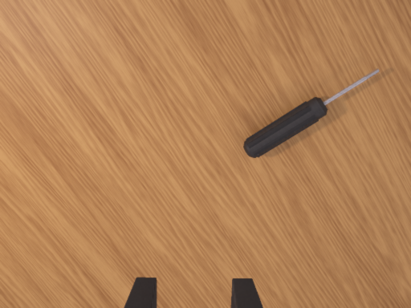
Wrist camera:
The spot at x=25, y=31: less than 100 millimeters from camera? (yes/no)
No
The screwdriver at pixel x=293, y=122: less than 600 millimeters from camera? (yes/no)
Yes
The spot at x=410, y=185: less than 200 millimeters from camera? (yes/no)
No
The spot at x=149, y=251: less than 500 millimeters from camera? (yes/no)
Yes
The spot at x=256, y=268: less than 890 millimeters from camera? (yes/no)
Yes
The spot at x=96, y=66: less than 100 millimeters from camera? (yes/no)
No
